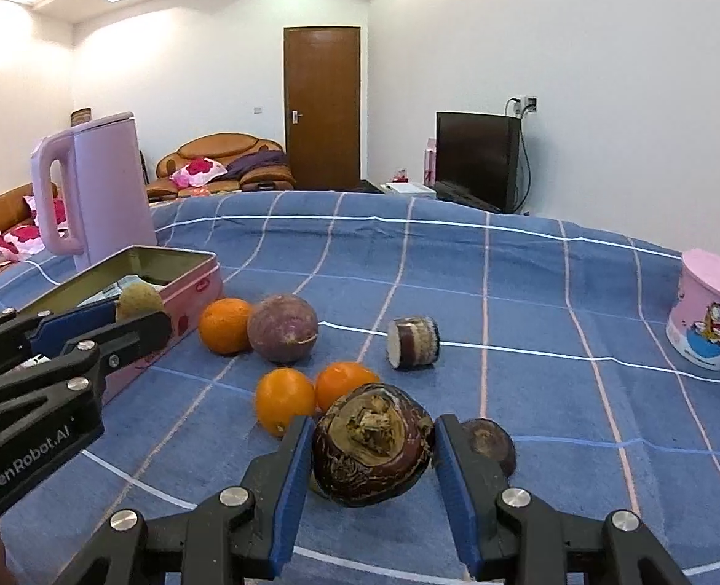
So how far is the spot at (212,225) from the spot at (416,359)? Measure in m. Tell me briefly. Answer: Straight line: 0.37 m.
what is distance of the spot at (363,125) to the camera
Measure in m. Tell me briefly. Answer: 4.16 m or so.
Distance from the spot at (363,125) to the spot at (191,116)? Measure in m. Tell me briefly. Answer: Around 1.98 m, point to point.
How far from the camera would you say the spot at (416,359) is? Measure in m. Answer in a sentence. Answer: That's 0.24 m.
What's the range from the camera to the spot at (400,163)? Measure in m. Answer in a sentence. Answer: That's 3.22 m.
